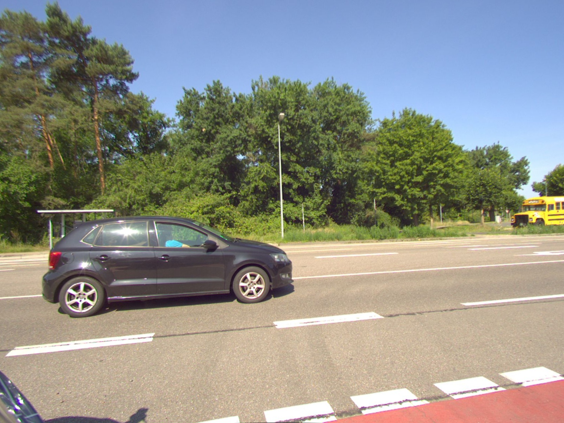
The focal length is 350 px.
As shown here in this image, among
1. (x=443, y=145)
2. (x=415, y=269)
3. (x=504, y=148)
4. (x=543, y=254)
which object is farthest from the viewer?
(x=504, y=148)

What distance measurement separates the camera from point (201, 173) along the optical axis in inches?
1082

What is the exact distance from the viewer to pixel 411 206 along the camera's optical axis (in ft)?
84.5

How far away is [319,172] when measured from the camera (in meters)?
33.8

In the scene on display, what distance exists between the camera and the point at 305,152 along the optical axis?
31.7 m

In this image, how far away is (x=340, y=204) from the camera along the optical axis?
38618 mm

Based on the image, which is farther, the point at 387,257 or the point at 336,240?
the point at 336,240

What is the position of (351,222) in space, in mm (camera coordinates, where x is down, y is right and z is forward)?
(1088, 7061, 35889)

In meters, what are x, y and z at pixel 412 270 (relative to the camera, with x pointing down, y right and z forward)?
(1.37, 3.11, 8.39)

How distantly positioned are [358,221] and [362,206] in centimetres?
161

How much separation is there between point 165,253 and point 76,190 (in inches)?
1251

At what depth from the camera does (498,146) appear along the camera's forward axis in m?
71.1

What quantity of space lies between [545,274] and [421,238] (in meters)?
14.1

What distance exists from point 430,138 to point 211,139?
763 inches

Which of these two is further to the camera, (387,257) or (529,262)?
(387,257)

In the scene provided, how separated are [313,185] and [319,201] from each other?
1.53 metres

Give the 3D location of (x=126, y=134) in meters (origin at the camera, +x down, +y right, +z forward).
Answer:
(-8.62, -17.99, 40.61)

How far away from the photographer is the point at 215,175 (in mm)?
31042

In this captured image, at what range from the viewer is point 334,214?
38998 mm

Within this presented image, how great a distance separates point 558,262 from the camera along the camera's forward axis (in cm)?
932

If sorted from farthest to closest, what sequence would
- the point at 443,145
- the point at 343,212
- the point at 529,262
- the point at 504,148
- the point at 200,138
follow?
1. the point at 504,148
2. the point at 343,212
3. the point at 200,138
4. the point at 443,145
5. the point at 529,262

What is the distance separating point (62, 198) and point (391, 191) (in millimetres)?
25237

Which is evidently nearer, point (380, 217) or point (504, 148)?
point (380, 217)
